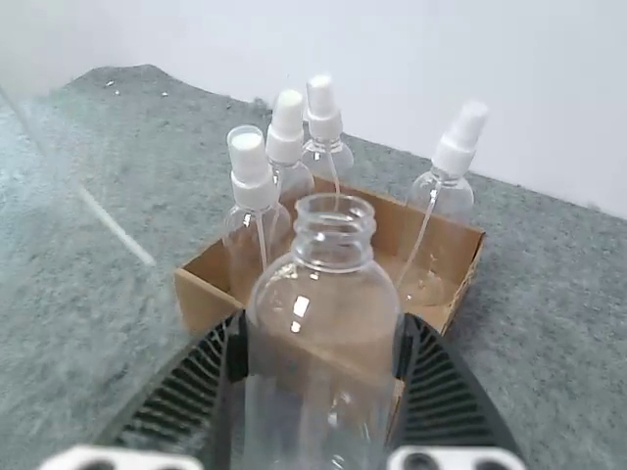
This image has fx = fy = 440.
Query: How far from the camera would you say point <380, 103> is in metres? No need to be exact. Leave out the unit.
Result: 0.51
Query: For the box at <201, 295> and point <601, 285>, which is farther from the camera?
Result: point <601, 285>
Query: Can you tell how far point <318, 427> is from the camera in metres? No need to be exact. Leave out the unit.
Result: 0.12
